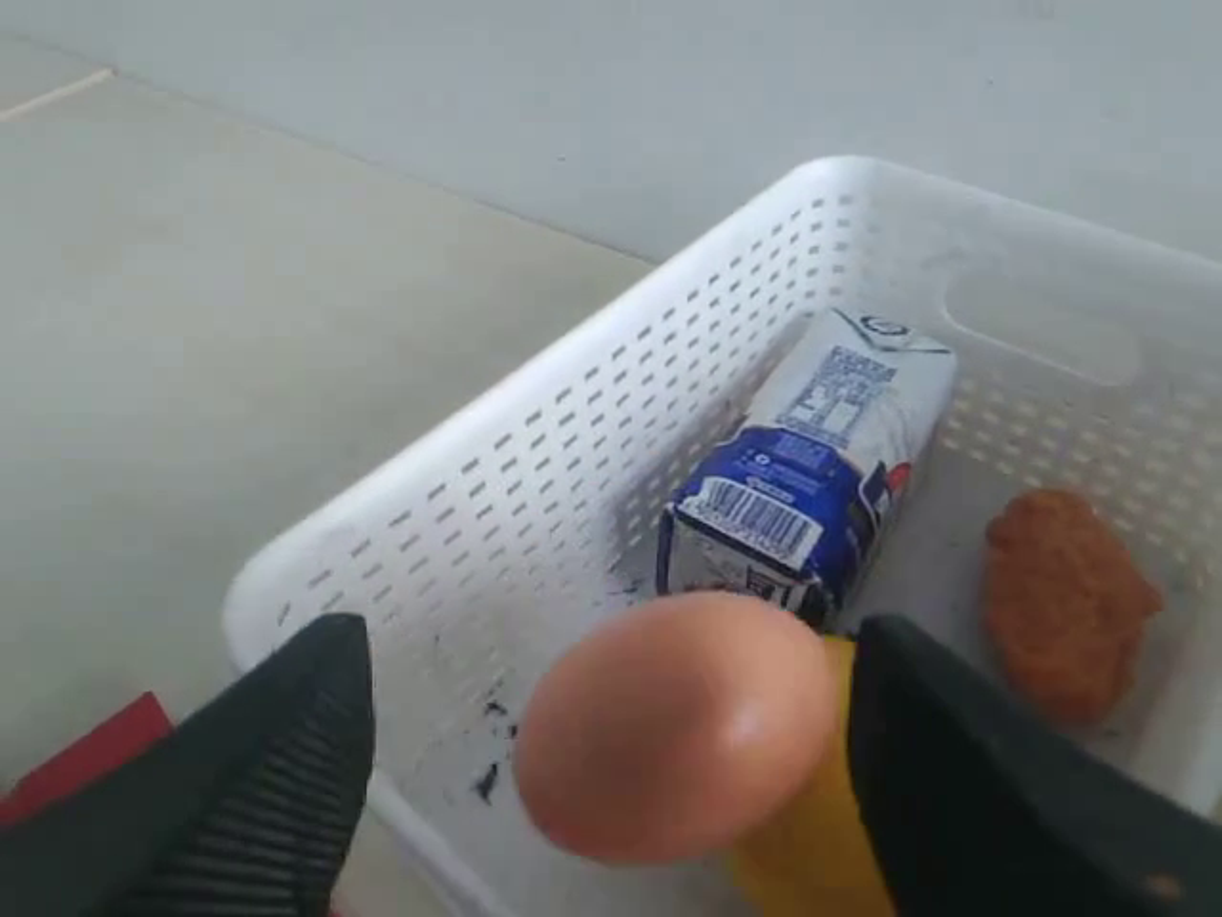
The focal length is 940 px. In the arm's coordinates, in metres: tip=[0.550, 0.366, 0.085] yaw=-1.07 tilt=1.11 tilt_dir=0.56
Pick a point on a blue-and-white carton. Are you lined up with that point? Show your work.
Blue-and-white carton: pixel (804, 478)
Going straight down, the gripper lands: below the picture
Error right in the picture ≈ 0.043 m
Error up in the picture ≈ 0.088 m
Picture right, in the arm's axes = (cos(yaw), sin(yaw)) = (cos(-1.07), sin(-1.07)) = (0.480, -0.877)
Picture up, in the arm's axes = (-sin(yaw), cos(yaw)) = (0.877, 0.480)
Move = error right · picture right + error up · picture up = 0.043 · (0.480, -0.877) + 0.088 · (0.877, 0.480) = (0.098, 0.005) m
Target = tip + move = (0.550, 0.366) + (0.098, 0.005) = (0.648, 0.371) m
Length of the move = √(0.098² + 0.005²) = 0.098 m
Lined up (within 0.02 m)? 0.098 ≥ 0.02, so no
